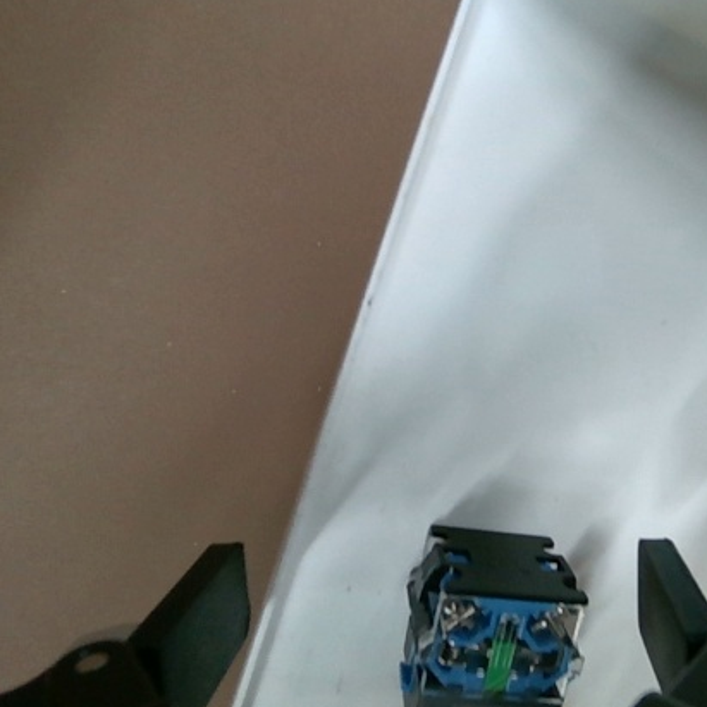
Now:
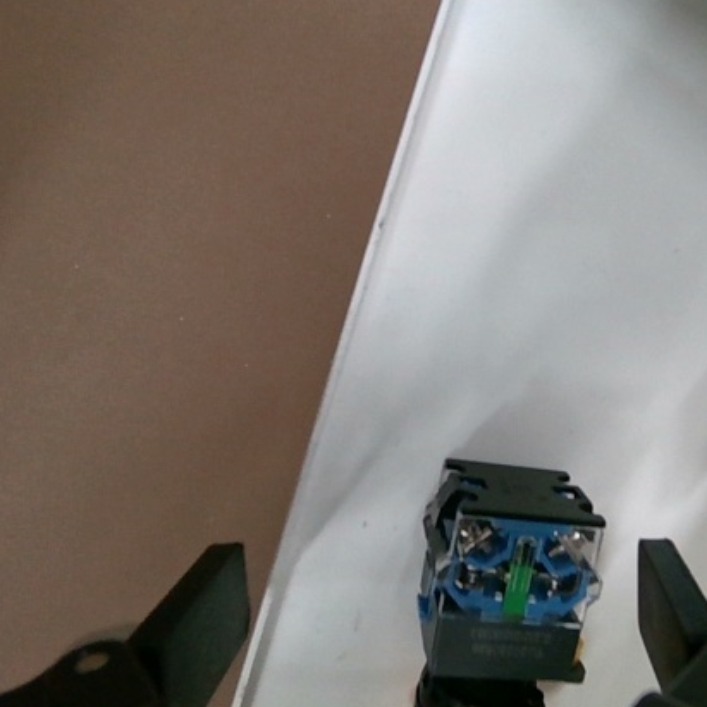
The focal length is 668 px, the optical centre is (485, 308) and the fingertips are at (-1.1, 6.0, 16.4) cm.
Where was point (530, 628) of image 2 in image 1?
[512, 704]
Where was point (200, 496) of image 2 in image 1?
[185, 521]
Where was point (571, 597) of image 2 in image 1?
[553, 673]
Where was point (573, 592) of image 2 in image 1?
[555, 668]
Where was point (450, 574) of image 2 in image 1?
[433, 652]
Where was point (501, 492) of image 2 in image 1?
[485, 566]
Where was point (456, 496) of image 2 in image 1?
[440, 570]
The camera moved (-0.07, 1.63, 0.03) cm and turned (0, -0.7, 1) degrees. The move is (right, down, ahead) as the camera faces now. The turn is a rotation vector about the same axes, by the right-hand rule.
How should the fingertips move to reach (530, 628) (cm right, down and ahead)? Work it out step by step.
In image 1: (512, 704)
Lens distortion: small
Without the rotation = (512, 704) rotated by (0, 0.7, -1) degrees = (527, 704)
Shift in y = 704 − 628 = 76 px
Pixels from centre = 704 − 308 = 396 px
Depth = (focal length × move down − pixels from centre × move ahead) ÷ shift = (668 × 1.63 − 396 × 0.03) ÷ 76 = (1088.84 − 11.88) ÷ 76 = 1076.96 ÷ 76 = 14.2 cm
Right of the camera = (x − centre x) × depth ÷ focal length = (530 − 485) × 14.2 ÷ 668 = 1.0 cm
Down from the camera = (y − centre y) × depth ÷ focal length = (628 − 308) × 14.2 ÷ 668 = 6.8 cm
Offset = (right, down, depth) − fingertips = (1.0, 6.8, 14.2) − (-1.1, 6.0, 16.4) = (2.1, 0.8, -2.2) cm
Between the fingers? maybe
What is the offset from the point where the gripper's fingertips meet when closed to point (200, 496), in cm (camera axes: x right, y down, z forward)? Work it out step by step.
In image 1: (185, 521)
Lens distortion: small
Without the rotation = (185, 521) rotated by (0, 0.7, -1) degrees = (198, 525)
Shift in y = 525 − 496 = 29 px
Pixels from centre = 525 − 308 = 217 px
Depth = (focal length × move down − pixels from centre × move ahead) ÷ shift = (668 × 1.63 − 217 × 0.03) ÷ 29 = (1088.84 − 6.51) ÷ 29 = 1082.33 ÷ 29 = 37.3 cm
Right of the camera = (x − centre x) × depth ÷ focal length = (200 − 485) × 37.3 ÷ 668 = -15.9 cm
Down from the camera = (y − centre y) × depth ÷ focal length = (496 − 308) × 37.3 ÷ 668 = 10.5 cm
Offset = (right, down, depth) − fingertips = (-15.9, 10.5, 37.3) − (-1.1, 6.0, 16.4) = (-14.8, 4.5, 20.9) cm
Between the fingers? no
